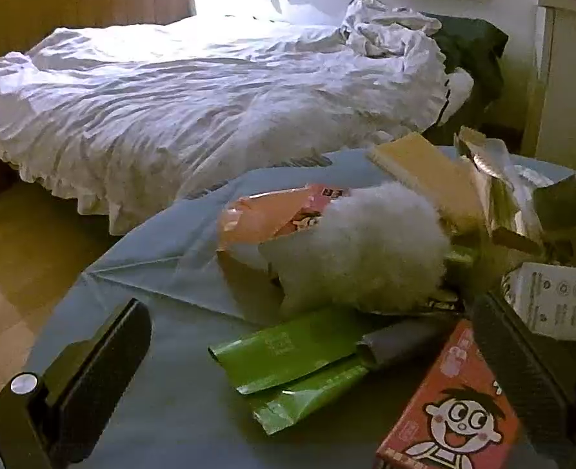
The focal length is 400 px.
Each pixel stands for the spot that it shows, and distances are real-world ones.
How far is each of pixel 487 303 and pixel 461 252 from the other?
0.435 feet

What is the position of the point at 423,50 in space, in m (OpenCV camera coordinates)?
(0.433, -0.584, 1.123)

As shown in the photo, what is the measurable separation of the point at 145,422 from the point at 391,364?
4.91 inches

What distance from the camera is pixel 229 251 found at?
11.02 inches

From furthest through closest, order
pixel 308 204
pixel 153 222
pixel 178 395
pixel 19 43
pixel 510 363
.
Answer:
pixel 19 43, pixel 153 222, pixel 308 204, pixel 178 395, pixel 510 363

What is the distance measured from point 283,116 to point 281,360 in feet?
1.672

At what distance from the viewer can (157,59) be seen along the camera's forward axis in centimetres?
160.0

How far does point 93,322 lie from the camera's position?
22.4 centimetres

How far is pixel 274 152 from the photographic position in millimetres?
586

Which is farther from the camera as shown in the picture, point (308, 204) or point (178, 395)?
point (308, 204)

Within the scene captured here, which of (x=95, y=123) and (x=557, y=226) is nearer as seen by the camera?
(x=557, y=226)

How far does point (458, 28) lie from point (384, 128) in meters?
1.050

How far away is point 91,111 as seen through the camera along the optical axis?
990 millimetres

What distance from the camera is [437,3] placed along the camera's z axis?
63.09 inches

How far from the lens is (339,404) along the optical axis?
185 millimetres

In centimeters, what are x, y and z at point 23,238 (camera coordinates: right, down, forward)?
(-97.8, 4.2, 123.7)

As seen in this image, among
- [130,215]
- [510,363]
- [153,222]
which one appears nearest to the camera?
[510,363]

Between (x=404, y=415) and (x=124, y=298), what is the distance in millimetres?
181

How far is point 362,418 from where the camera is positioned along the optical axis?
0.581ft

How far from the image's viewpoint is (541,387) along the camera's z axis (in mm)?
66

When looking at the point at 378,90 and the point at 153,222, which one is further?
the point at 378,90

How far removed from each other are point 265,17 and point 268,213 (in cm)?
236.7

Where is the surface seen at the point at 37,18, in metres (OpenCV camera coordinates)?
(-1.410, -1.118, 1.618)
